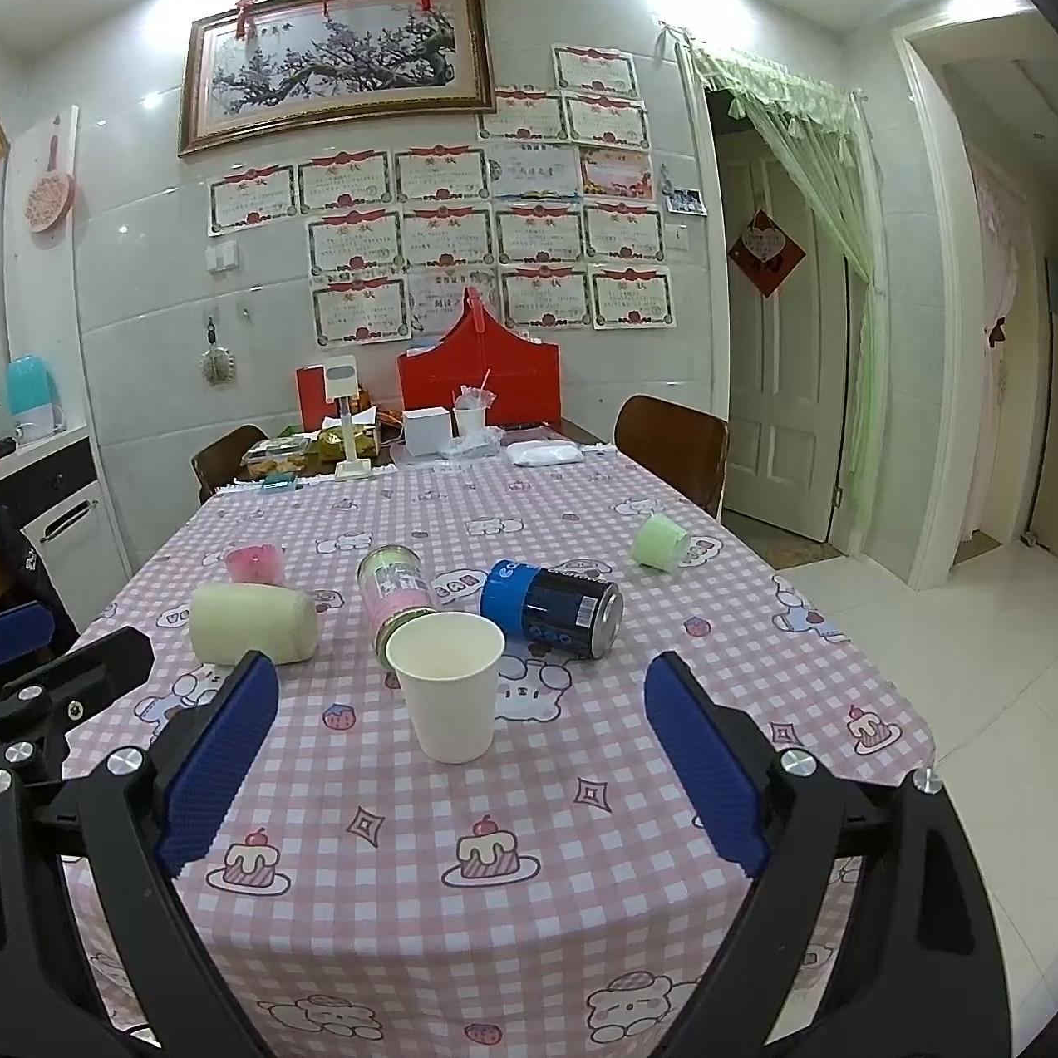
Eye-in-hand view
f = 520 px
Q1. Which fits the blank to make this false, farther from or closer to: 'the white paper cup at (x=445, y=654) is ___ the camera than the green cup at (x=661, y=542)'?
A1. Farther from

Q2. With x counting up from the image's left edge, would assigning the green cup at (x=661, y=542)'s x to the white paper cup at (x=445, y=654) by mistake give an x that is too small or too large?
A2. Too large

Q3. Moving the green cup at (x=661, y=542) only sideways to close the gap with the white paper cup at (x=445, y=654), does it go left or right?
A3. Left

Q4. Would the white paper cup at (x=445, y=654) need a longer hook than the green cup at (x=661, y=542) to pull it in to the camera?
A4. No

